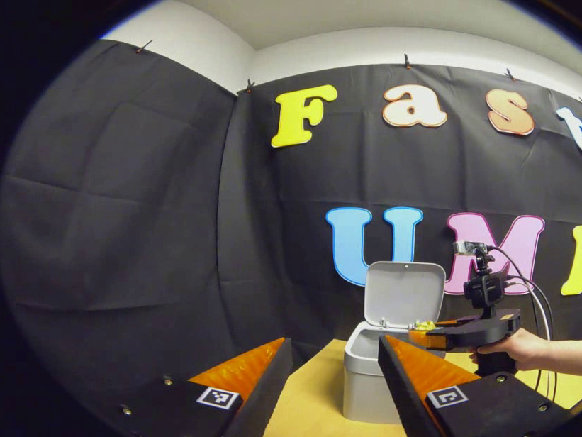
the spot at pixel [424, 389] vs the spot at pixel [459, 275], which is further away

spot at pixel [459, 275]

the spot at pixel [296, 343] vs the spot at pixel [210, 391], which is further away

spot at pixel [296, 343]

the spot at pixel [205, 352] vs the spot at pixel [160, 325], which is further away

spot at pixel [205, 352]

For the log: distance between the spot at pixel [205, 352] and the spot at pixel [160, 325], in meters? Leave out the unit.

0.239

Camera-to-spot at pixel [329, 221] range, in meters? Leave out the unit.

0.785

